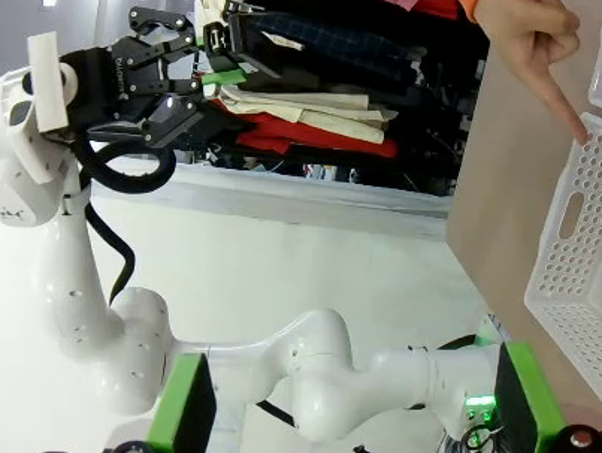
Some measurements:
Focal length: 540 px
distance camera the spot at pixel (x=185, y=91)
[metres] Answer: 0.467m.
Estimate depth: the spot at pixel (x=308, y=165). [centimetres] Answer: 213.4cm.
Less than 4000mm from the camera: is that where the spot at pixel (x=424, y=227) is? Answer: Yes.
